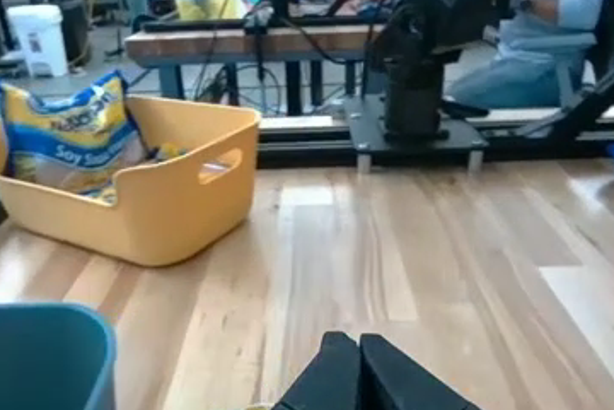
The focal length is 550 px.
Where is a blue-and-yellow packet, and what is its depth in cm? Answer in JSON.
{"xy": [72, 135], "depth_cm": 43.6}
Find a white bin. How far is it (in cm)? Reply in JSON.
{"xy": [33, 19], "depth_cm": 509.0}
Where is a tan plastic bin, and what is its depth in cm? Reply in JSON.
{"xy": [181, 205], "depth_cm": 36.4}
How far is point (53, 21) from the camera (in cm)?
509.3
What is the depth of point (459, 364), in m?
0.286
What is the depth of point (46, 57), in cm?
523.2
